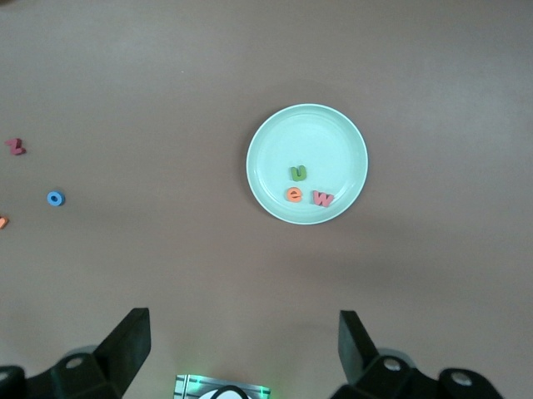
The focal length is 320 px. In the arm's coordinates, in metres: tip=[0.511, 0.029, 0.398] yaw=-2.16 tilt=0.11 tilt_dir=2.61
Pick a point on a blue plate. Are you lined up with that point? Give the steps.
Blue plate: pixel (311, 136)
Where the gripper would land: (258, 184)
Error right in the picture ≈ 0.089 m
Error up in the picture ≈ 0.077 m
Picture right, in the arm's axes = (cos(yaw), sin(yaw)) = (cos(-2.16), sin(-2.16)) = (-0.556, -0.831)
Picture up, in the arm's axes = (-sin(yaw), cos(yaw)) = (0.831, -0.556)
Move = error right × picture right + error up × picture up = 0.089 × (-0.556, -0.831) + 0.077 × (0.831, -0.556) = (0.015, -0.117) m
Goal = tip + move = (0.511, 0.029) + (0.015, -0.117) = (0.526, -0.088) m
Length of the move = √(0.015² + (-0.117)²) = 0.118 m
Lined up (within 0.02 m)? 0.118 ≥ 0.02, so no
